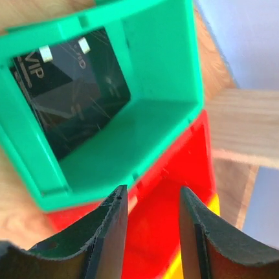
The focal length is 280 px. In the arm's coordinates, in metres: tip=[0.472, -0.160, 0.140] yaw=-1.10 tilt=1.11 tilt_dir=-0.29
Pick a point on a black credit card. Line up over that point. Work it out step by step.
Black credit card: at (70, 97)
Going straight down, the gripper lands at: (57, 169)
Error right in the image ≈ 0.045 m
Error up in the image ≈ 0.050 m
Image right, in the arm's axes = (cos(yaw), sin(yaw)) = (cos(-1.10), sin(-1.10)) = (0.454, -0.891)
Image up, in the arm's axes = (-sin(yaw), cos(yaw)) = (0.891, 0.454)
Move = error right * image right + error up * image up = 0.045 * (0.454, -0.891) + 0.050 * (0.891, 0.454) = (0.065, -0.017) m
New position = tip + move = (0.472, -0.160) + (0.065, -0.017) = (0.537, -0.177) m
Distance to move = sqrt(0.065^2 + (-0.017)^2) = 0.067 m
Lined up before the move (within 0.02 m)? 0.067 >= 0.02, so no
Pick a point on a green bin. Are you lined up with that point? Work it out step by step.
Green bin: at (160, 129)
Going straight down, the gripper lands at: (57, 169)
Error right in the image ≈ 0.095 m
Error up in the image ≈ 0.022 m
Image right, in the arm's axes = (cos(yaw), sin(yaw)) = (cos(-1.10), sin(-1.10)) = (0.454, -0.891)
Image up, in the arm's axes = (-sin(yaw), cos(yaw)) = (0.891, 0.454)
Move = error right * image right + error up * image up = 0.095 * (0.454, -0.891) + 0.022 * (0.891, 0.454) = (0.063, -0.075) m
New position = tip + move = (0.472, -0.160) + (0.063, -0.075) = (0.535, -0.235) m
Distance to move = sqrt(0.063^2 + (-0.075)^2) = 0.098 m
Lined up (within 0.02 m)? 0.098 >= 0.02, so no
